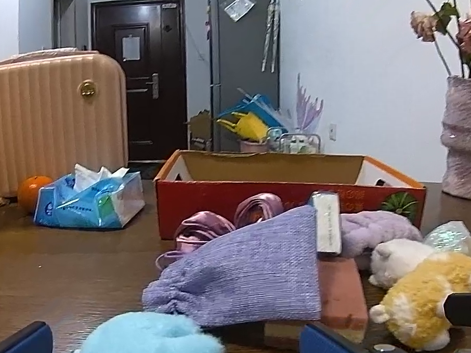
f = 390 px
The open red cardboard box at (289, 187) doesn't move. Which direction in the frame, up or down, does the purple drawstring pouch have to travel to reach it? -> up
To get the blue tissue pack over to the purple drawstring pouch, would it have to go right or left in the image? -> right
If the blue tissue pack stays put, which way does the open red cardboard box at (289, 187) go to reach it, right or left? -> left
